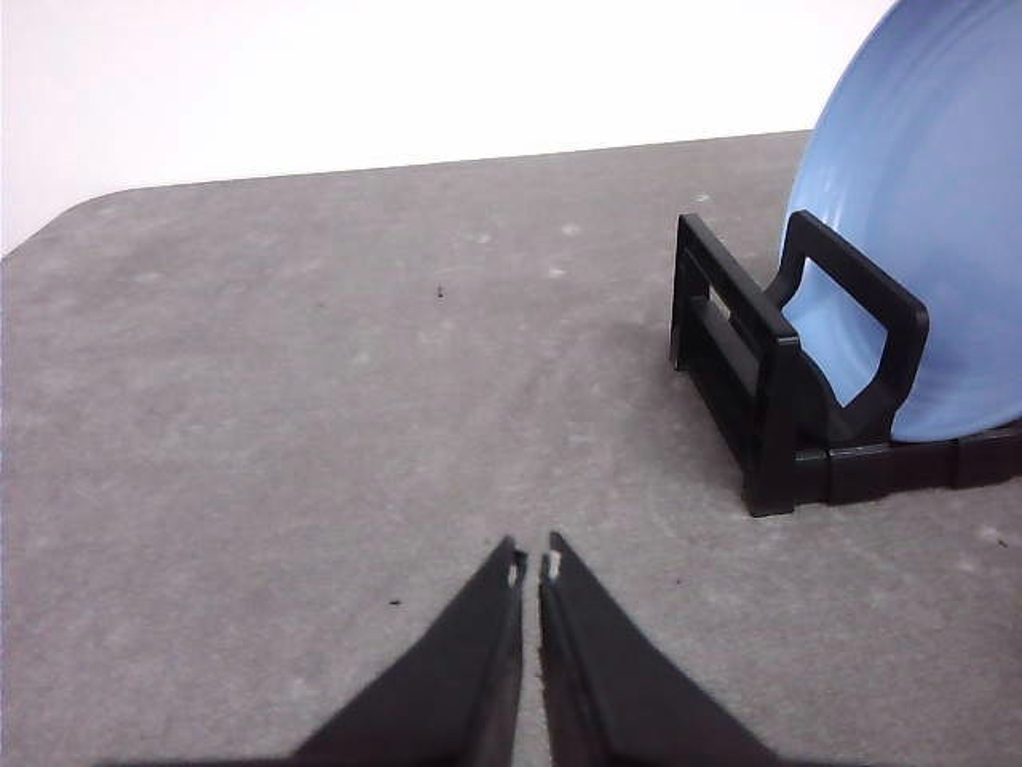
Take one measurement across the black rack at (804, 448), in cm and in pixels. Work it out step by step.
Actual span ≈ 11.7 cm
Edge pixels: (823, 224), (861, 499)
Apparent span = √((861 - 823)² + (499 - 224)²) = 278 px
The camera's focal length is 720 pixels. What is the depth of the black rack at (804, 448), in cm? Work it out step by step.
Depth = focal length × actual span / apparent span = 720 × 11.7 / 278 = 30.3 cm
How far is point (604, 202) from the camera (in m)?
0.576
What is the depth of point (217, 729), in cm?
22.2
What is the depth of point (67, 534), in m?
0.298
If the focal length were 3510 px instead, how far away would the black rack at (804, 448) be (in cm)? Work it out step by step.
Depth = focal length × actual span / apparent span = 3510 × 11.7 / 278 = 147.7 cm
